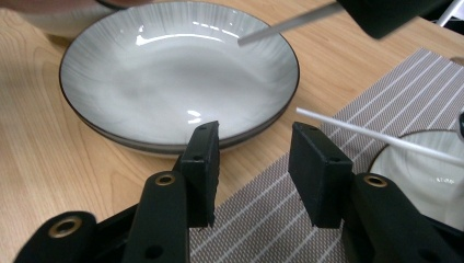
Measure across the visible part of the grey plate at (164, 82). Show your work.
Physical span ≈ 17.0 cm
Opposite edges: (63, 91), (296, 63)
Span in the image = √((296 - 63)² + (91 - 63)²) = 235 px
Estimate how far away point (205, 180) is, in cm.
7.3
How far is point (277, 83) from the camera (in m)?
0.199
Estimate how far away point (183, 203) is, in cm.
6.0
